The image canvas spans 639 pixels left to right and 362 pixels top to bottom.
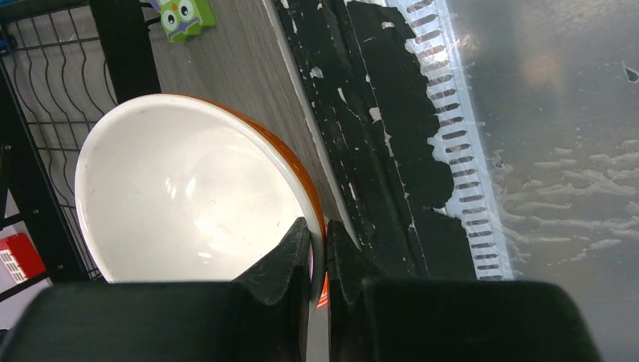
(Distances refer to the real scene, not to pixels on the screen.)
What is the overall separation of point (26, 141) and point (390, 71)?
516mm

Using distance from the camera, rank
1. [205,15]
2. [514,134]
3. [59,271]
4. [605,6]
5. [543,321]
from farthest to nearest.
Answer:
[59,271]
[205,15]
[514,134]
[605,6]
[543,321]

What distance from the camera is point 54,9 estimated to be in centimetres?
35.9

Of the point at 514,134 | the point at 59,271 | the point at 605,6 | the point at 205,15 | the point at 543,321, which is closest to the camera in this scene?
the point at 543,321

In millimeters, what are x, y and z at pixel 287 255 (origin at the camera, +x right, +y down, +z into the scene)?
(-9, 21, 96)

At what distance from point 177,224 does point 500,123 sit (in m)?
0.230

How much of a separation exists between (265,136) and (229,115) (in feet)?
0.049

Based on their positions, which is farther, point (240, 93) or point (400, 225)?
point (240, 93)

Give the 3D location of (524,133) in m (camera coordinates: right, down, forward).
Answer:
(0.149, -0.034, 0.249)

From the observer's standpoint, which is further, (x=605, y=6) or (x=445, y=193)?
(x=445, y=193)

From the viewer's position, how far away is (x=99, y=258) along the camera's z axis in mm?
164

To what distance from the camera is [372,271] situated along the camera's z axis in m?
0.084

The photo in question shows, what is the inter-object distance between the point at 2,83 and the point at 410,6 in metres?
0.532

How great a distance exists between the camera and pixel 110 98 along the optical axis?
1.336 ft

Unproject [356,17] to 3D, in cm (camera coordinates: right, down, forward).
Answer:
(2.9, -12.7, 26.9)

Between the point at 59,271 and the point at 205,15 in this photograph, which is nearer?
the point at 205,15

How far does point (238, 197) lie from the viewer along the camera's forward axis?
0.180m

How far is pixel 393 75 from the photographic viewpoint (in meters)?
0.273

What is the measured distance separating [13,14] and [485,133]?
1.666ft

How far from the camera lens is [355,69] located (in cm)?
28.7

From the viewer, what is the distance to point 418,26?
25.4 centimetres

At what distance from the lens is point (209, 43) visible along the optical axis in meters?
0.338
